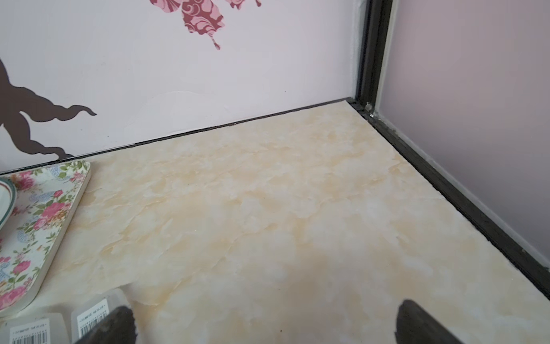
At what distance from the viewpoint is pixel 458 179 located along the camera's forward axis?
1.250ft

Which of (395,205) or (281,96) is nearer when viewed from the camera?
(395,205)

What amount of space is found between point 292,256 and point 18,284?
10.92 inches

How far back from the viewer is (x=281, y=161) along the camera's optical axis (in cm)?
38.3

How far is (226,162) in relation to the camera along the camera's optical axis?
39.1cm

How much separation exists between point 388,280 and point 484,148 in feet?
0.69

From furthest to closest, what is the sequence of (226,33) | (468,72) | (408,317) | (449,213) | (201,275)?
(226,33), (468,72), (449,213), (201,275), (408,317)

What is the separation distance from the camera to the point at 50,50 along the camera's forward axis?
1.261 ft

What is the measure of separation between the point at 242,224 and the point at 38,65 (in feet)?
1.28

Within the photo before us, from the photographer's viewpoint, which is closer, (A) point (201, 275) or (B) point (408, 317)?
(B) point (408, 317)

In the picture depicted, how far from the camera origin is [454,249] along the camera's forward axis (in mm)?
266

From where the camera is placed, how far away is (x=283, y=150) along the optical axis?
402 millimetres

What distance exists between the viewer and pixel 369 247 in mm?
274

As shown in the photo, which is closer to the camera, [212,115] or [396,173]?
[396,173]

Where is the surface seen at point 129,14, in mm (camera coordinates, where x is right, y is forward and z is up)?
(-218, 390, 221)

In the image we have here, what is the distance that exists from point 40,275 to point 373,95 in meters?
0.55

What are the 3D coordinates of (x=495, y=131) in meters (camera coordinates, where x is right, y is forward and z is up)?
(0.254, 0.319, 0.044)

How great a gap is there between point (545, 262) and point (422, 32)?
303mm

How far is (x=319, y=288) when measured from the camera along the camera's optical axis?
0.25 metres

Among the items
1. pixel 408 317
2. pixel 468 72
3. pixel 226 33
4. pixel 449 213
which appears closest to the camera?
pixel 408 317

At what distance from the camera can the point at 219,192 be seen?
0.34 metres

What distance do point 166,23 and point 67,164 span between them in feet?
0.82

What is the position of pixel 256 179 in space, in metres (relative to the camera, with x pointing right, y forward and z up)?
(-0.025, 0.358, -0.009)
